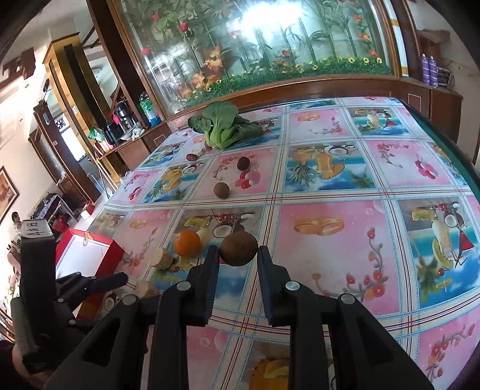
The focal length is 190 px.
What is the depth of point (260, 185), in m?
0.253
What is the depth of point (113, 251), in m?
0.230
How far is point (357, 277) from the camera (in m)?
0.123
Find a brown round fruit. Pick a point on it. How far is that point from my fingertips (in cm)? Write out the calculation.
Where the fingertips would meet: pixel (239, 253), depth ~ 12.9 cm
Brown round fruit: pixel (239, 247), depth ~ 11.5 cm
Forward = object depth - fingertip depth = 11.5 - 12.9 = -1.4 cm
Right of the fingertips ~ 0.0 cm
Down from the fingertips ~ -0.9 cm
Total distance = sqrt(forward**2 + right**2 + down**2) = sqrt((-1.4)**2 + 0.0**2 + (-0.9)**2) = 1.7 cm
